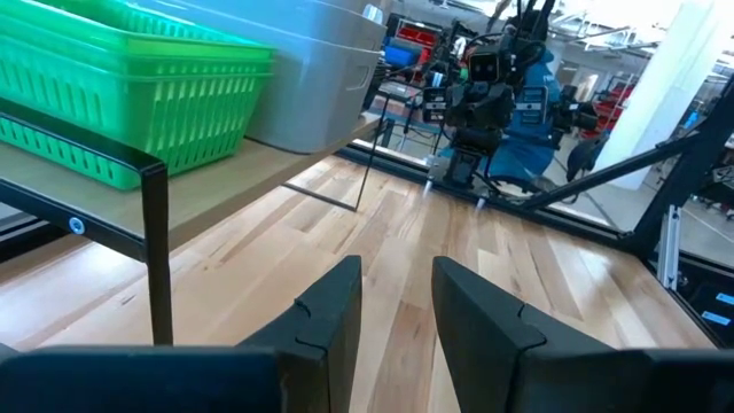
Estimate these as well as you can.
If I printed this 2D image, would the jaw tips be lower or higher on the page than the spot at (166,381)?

In the 2D image, the jaw tips appear higher than the spot at (166,381).

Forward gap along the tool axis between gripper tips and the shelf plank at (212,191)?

Around 9.2 centimetres forward.

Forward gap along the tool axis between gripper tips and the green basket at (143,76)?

Around 5.4 centimetres forward.

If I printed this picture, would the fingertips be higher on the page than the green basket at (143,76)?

No.

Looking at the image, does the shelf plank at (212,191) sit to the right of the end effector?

no

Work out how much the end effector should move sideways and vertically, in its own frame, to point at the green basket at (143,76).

Go 9.7 centimetres left and 5.5 centimetres up.

